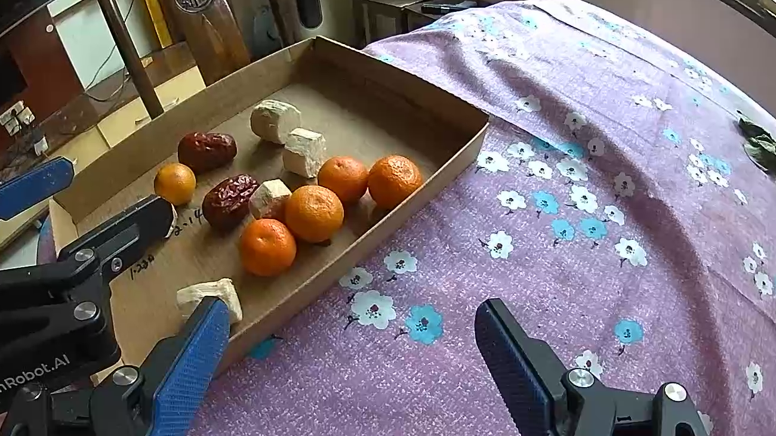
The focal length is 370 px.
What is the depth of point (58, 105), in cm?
145.5
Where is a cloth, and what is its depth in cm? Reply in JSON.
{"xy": [613, 208], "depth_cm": 22.7}
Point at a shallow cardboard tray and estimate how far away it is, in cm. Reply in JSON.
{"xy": [371, 108], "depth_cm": 31.6}
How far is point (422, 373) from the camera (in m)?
0.174
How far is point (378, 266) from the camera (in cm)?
22.2
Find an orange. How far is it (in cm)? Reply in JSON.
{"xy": [311, 211], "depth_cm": 21.6}
